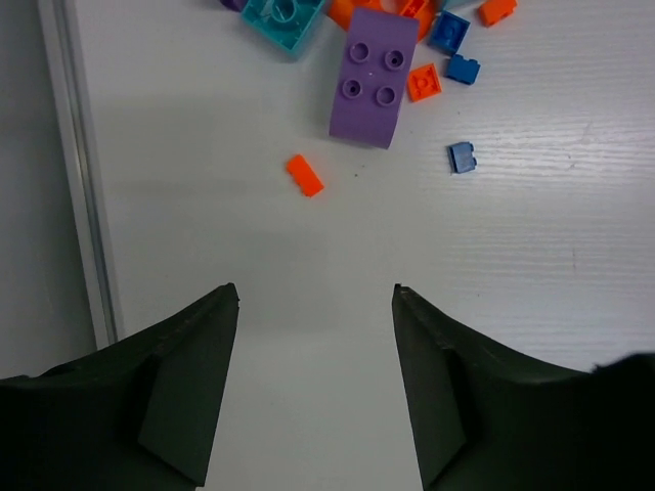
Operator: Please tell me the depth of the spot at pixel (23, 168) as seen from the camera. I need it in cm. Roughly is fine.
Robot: 25 centimetres
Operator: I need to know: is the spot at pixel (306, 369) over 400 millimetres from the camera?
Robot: no
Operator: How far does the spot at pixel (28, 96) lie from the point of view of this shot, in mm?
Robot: 248 millimetres
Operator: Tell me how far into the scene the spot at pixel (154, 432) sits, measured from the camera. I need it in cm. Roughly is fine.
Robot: 8 centimetres
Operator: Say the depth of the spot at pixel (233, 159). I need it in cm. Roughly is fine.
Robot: 24 centimetres
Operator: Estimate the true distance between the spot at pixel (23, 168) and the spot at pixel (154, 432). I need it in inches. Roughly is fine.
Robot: 10 inches
